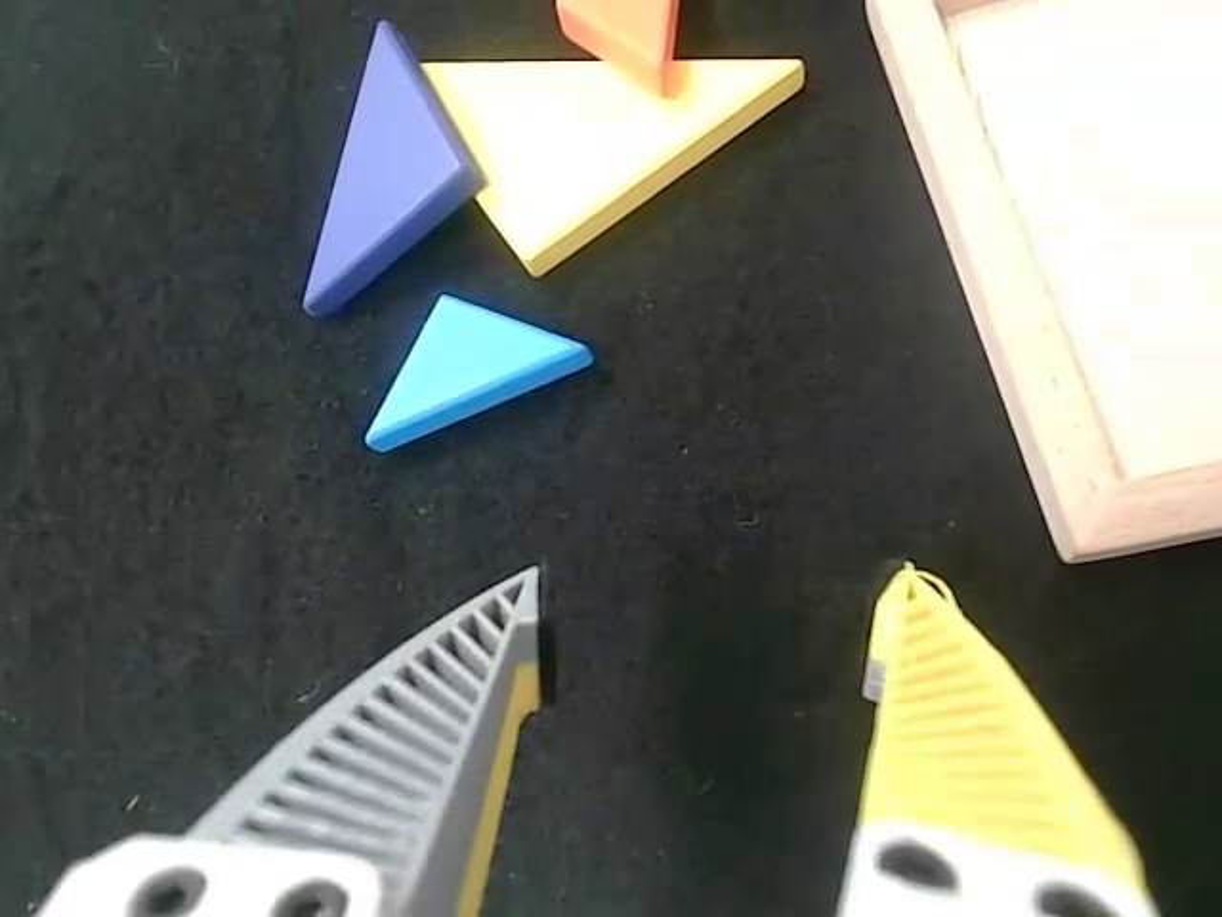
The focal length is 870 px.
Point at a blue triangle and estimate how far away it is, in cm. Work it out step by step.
Position in the image: (468, 369)
Edge pixels: (437, 303), (484, 412)
Apparent size = √((484 - 437)² + (412 - 303)²) = 119 px
Actual size ≈ 2.5 cm
Depth = focal length · actual size / apparent size = 870 · 2.5 / 119 = 18.3 cm
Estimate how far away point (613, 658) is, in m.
0.16
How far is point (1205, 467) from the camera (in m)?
0.14
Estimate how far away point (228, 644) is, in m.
0.18
